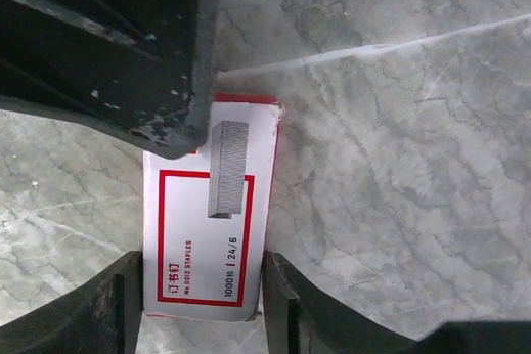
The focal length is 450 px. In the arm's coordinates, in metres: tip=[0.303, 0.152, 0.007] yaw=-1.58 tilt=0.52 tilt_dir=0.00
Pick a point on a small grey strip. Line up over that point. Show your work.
Small grey strip: pixel (228, 136)
Going straight down, the gripper lands at: (202, 262)
Gap right in the image ≈ 0.009 m
Gap up in the image ≈ 0.045 m
Image right, in the arm's axes = (cos(yaw), sin(yaw)) = (cos(-1.58), sin(-1.58)) = (-0.009, -1.000)
Image up, in the arm's axes = (-sin(yaw), cos(yaw)) = (1.000, -0.009)
Move = gap right · image right + gap up · image up = 0.009 · (-0.009, -1.000) + 0.045 · (1.000, -0.009) = (0.045, -0.009) m
Target = tip + move = (0.303, 0.152) + (0.045, -0.009) = (0.348, 0.143) m
Distance to move = √(0.045² + (-0.009)²) = 0.046 m
Lined up before moving (within 0.02 m)? 0.046 ≥ 0.02, so no
